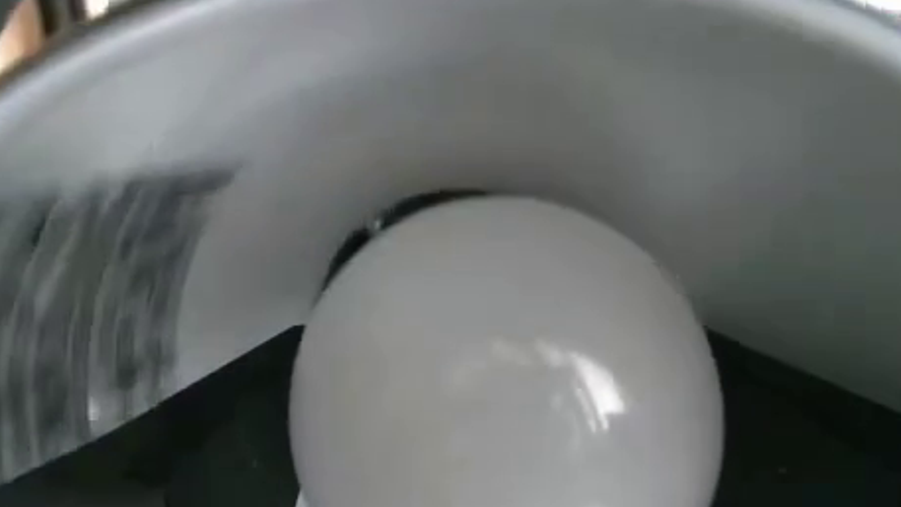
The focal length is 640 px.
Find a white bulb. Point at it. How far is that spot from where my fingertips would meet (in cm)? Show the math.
Where the fingertips would meet: pixel (497, 348), depth ≈ 10.9 cm
White bulb: pixel (505, 419), depth ≈ 7.7 cm
Ahead = object depth − fingertip depth = 7.7 − 10.9 = -3.2 cm
Right of the fingertips ≈ -0.2 cm
Down from the fingertips ≈ 0.3 cm
Distance = √(ahead² + right² + down²) = √((-3.2)² + (-0.2)² + 0.3²) = 3.2 cm
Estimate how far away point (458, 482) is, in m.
0.08
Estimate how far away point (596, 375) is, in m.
0.08
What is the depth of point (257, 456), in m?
0.08
